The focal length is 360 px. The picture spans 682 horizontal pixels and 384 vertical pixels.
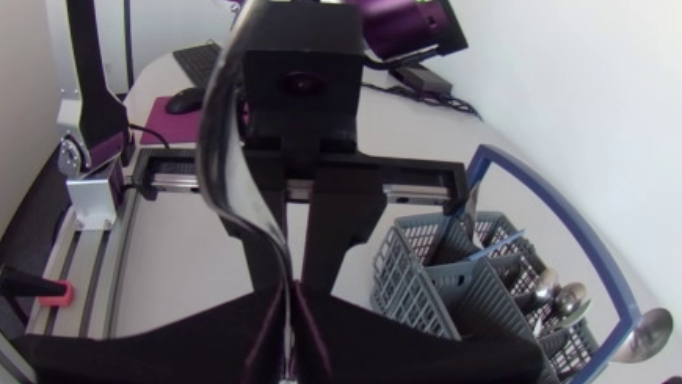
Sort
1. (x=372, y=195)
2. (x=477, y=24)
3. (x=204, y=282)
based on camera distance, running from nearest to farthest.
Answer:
(x=372, y=195), (x=204, y=282), (x=477, y=24)

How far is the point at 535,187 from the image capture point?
0.821 feet

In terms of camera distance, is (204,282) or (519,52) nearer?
(204,282)

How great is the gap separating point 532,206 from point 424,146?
0.272 metres

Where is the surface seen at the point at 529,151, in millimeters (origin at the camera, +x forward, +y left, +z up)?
(862, -509, 109)

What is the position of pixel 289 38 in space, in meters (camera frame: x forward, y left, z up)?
(0.115, 0.017, 0.053)

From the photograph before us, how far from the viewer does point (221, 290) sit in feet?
1.229

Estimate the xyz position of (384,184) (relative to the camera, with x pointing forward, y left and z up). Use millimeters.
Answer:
(166, -21, 4)

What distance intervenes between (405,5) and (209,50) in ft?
3.681

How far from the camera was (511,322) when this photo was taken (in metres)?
0.275

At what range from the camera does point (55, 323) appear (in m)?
0.242

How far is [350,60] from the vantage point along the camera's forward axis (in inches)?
4.71

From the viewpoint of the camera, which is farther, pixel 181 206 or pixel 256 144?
pixel 181 206

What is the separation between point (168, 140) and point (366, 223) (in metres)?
0.591

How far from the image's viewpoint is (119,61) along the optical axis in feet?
7.467

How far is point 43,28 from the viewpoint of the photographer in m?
1.301

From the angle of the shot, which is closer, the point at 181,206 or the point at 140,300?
the point at 140,300

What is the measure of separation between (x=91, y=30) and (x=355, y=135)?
0.967ft

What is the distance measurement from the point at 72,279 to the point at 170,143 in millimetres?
372

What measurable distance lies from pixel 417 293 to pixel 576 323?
6.40 inches

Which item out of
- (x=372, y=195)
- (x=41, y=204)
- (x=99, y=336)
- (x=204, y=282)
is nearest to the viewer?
(x=372, y=195)

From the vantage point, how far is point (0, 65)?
99.7 centimetres

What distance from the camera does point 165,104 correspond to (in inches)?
29.43
